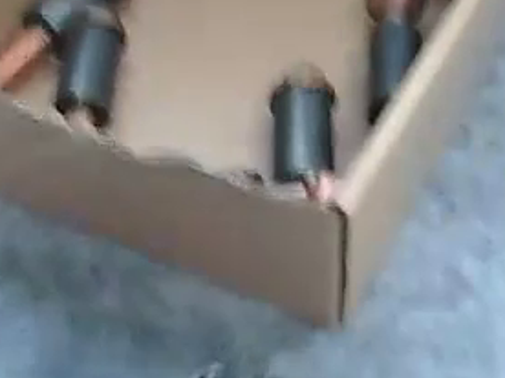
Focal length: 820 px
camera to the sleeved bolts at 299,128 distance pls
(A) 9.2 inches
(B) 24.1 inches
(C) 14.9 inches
A
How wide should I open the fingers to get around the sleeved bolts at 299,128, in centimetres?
1.7 centimetres
